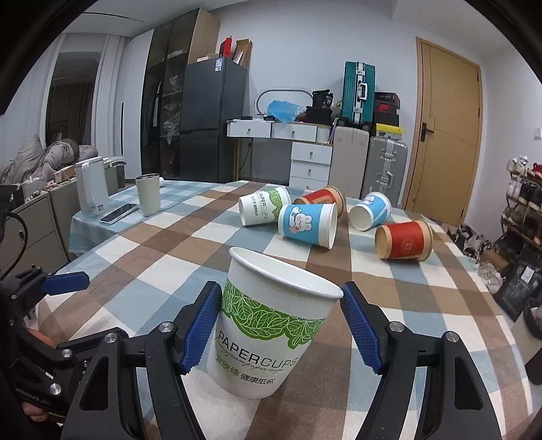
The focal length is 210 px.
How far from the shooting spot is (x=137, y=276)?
22.1cm

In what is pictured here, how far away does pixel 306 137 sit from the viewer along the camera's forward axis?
64.77 inches

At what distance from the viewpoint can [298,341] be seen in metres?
0.094

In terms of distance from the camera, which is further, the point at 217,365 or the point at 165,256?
the point at 165,256

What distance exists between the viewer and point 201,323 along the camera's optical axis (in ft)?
0.274

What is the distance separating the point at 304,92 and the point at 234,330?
90.08 inches

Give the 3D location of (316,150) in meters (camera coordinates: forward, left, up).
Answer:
(1.659, -0.305, 0.715)

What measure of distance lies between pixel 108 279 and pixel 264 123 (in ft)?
5.823

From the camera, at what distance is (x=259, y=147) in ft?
7.061

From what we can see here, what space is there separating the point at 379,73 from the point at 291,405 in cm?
252.8

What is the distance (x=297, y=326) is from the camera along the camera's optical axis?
8.9cm

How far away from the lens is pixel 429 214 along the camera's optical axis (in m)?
2.005

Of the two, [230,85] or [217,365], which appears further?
[230,85]

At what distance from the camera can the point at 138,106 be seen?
1857mm

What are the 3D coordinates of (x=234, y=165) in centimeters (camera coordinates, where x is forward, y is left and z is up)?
(218.8, 50.7, 77.0)

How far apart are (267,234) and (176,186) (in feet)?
2.649

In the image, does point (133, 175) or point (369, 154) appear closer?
point (369, 154)
